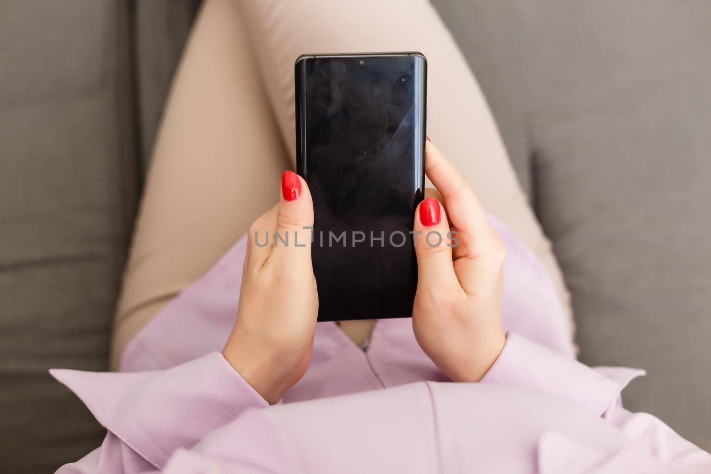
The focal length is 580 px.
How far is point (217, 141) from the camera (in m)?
0.466
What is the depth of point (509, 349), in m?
0.347
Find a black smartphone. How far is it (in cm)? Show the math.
Pixel: (363, 176)
Edges: (359, 54), (365, 317)
Size in pixels = √((365 - 359)² + (317 - 54)²) = 263 px
Physical size ≈ 15.2 cm
Distance = focal length × physical size / size in pixels = 580 × 15.2 / 263 = 33.5 cm
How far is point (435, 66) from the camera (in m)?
0.450
